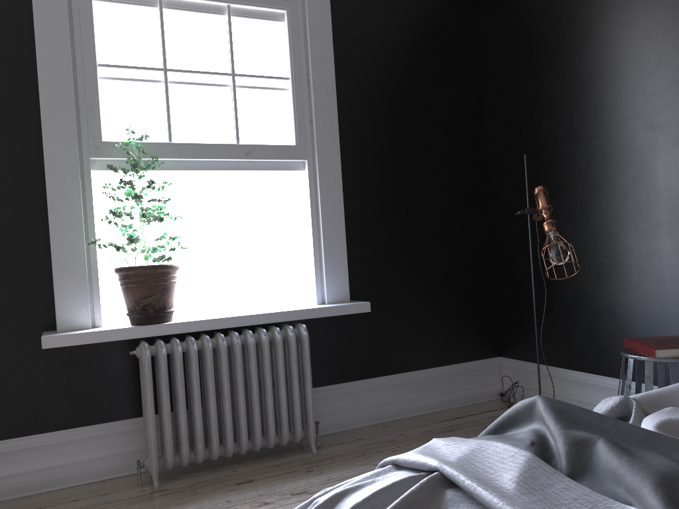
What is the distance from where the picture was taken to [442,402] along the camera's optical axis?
4.51 m

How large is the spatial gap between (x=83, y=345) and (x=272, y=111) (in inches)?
74.6

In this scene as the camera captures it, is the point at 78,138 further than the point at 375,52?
No

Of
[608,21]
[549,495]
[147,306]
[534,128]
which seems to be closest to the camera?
[549,495]

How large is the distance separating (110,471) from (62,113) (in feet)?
6.92

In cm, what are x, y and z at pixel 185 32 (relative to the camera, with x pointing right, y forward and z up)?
(-96, 369, 146)

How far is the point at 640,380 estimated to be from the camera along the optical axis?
10.0 ft

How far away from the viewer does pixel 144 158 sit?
3548 mm

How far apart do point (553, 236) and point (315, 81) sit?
1902 mm

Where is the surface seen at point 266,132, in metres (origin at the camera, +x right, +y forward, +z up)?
(-0.48, 3.90, 0.89)

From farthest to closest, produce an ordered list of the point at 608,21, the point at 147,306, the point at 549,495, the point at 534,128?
the point at 534,128 → the point at 608,21 → the point at 147,306 → the point at 549,495

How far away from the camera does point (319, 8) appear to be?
13.2 feet

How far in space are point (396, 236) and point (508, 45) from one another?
1693 mm

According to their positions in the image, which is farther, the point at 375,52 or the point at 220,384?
the point at 375,52

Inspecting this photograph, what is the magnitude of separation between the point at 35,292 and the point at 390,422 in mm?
2504

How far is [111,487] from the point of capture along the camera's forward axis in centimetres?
337

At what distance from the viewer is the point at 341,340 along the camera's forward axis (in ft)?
13.8

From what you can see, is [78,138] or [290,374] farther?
[290,374]

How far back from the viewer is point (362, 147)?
4297 mm

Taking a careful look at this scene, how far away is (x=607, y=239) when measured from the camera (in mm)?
3785

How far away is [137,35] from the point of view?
356cm

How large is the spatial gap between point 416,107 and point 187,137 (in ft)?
5.88

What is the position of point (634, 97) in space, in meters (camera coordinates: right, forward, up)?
(1.78, 3.54, 1.02)
